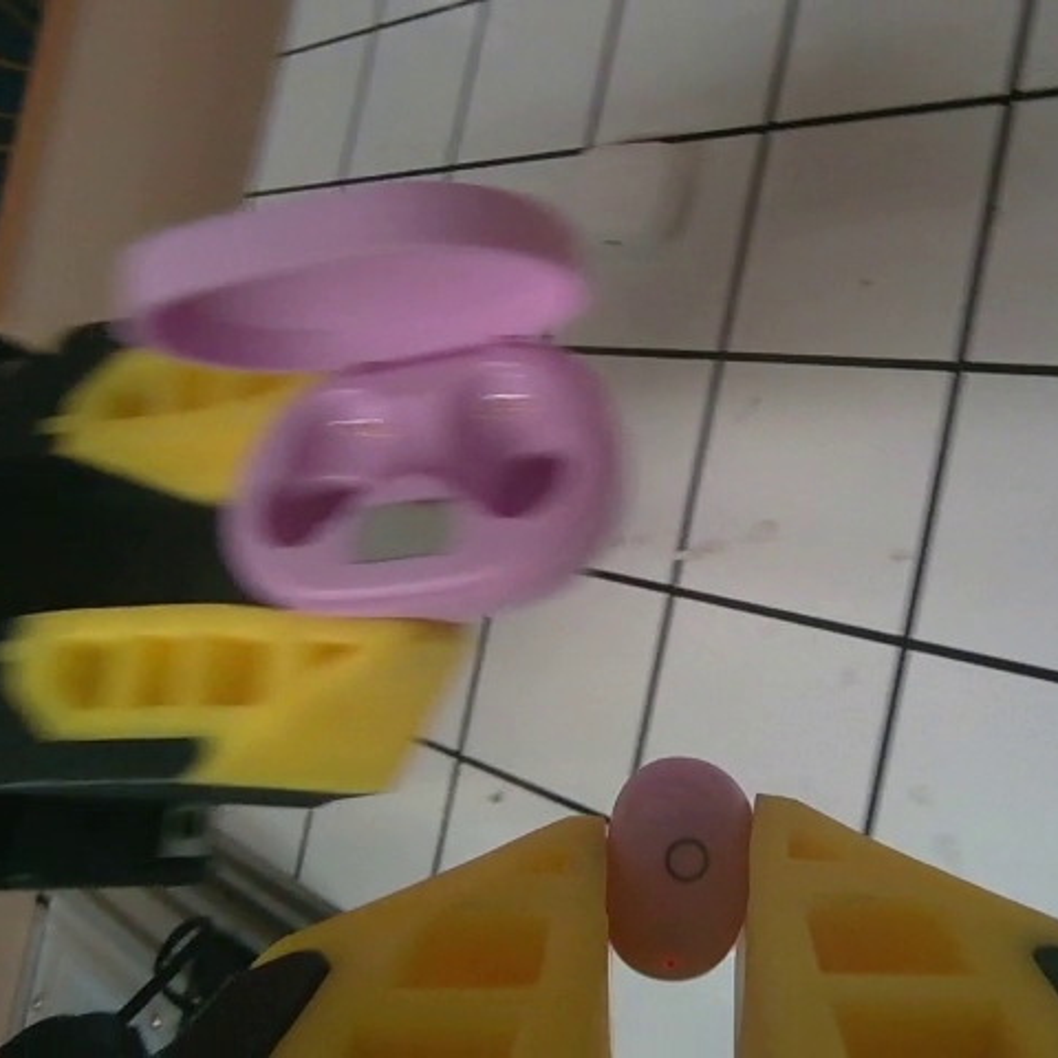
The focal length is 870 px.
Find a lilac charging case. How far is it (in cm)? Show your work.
Location: (439, 483)
Opposite edges: (335, 195), (414, 615)
Size in pixels = √((414 − 335)² + (615 − 195)²) = 427 px
True size ≈ 5.3 cm
Distance from the camera = focal length × true size ÷ size in pixels = 870 × 5.3 ÷ 427 = 10.8 cm
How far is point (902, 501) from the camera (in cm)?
31.4
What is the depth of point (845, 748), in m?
0.313
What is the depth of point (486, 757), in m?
0.406
